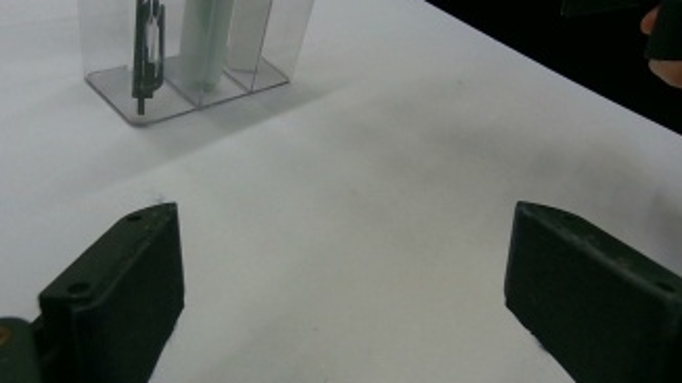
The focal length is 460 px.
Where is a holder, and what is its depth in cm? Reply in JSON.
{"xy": [193, 11], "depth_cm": 22.1}
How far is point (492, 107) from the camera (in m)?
0.39
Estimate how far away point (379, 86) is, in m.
0.36
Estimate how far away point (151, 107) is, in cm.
24.5
